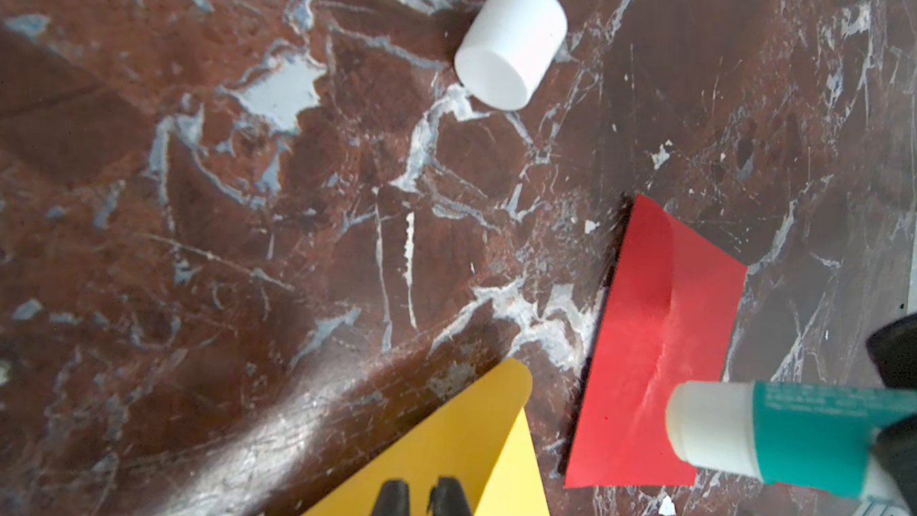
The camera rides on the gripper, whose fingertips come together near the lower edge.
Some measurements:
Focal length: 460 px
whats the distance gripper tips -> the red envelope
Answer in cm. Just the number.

13.9

